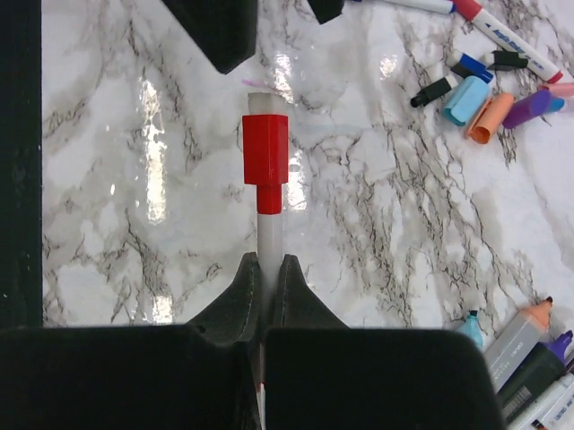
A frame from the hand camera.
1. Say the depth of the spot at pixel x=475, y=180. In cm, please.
About 29.7 cm from the camera.
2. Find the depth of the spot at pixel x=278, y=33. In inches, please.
About 11.4 in from the camera.
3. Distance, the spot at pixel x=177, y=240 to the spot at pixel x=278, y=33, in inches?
approx 7.4 in
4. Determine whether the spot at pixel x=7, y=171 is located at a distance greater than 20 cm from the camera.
Yes.
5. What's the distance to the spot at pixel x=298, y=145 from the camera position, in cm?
I'd estimate 28.3 cm.
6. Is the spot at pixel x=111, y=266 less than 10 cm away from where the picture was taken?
No.
